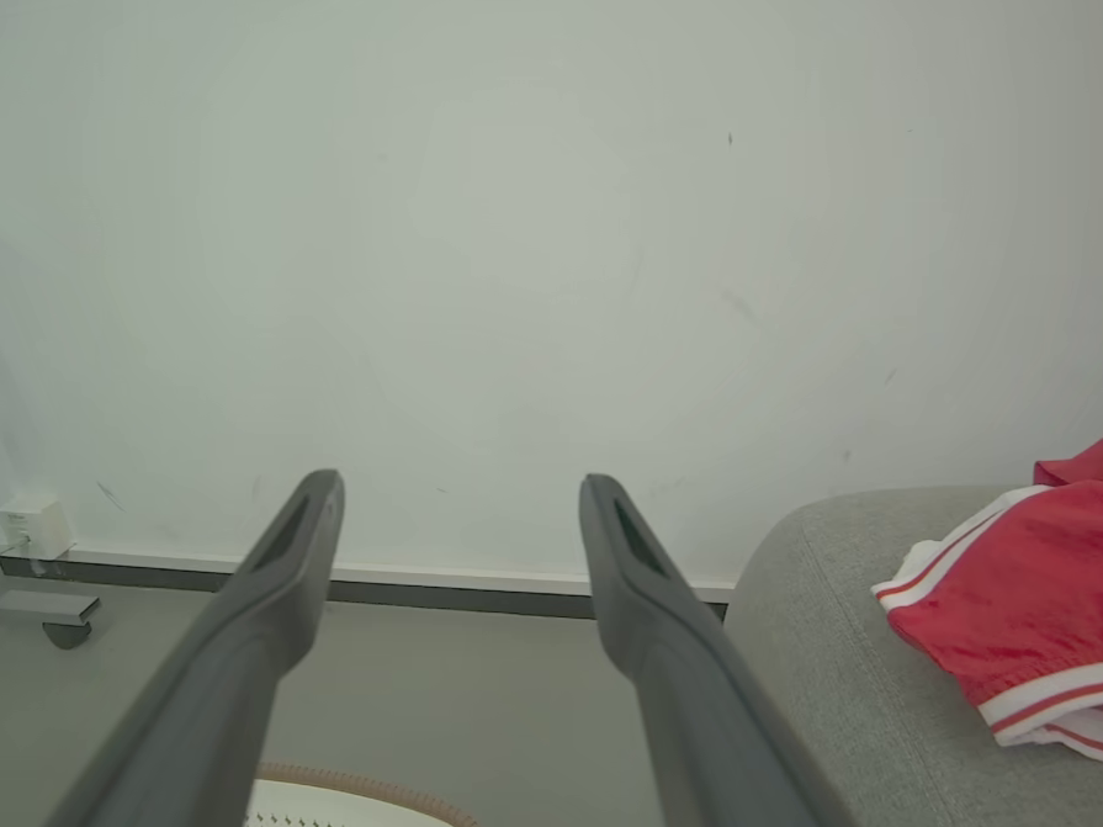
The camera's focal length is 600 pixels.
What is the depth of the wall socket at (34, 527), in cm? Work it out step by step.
Actual size ≈ 11.1 cm
Opposite edges: (22, 494), (47, 559)
Size in the image = √((47 − 22)² + (559 − 494)²) = 70 px
Depth = focal length × actual size ÷ size in the image = 600 × 11.1 ÷ 70 = 95.1 cm
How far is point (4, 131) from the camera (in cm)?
72.6
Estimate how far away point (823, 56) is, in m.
0.53
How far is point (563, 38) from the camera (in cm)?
57.1
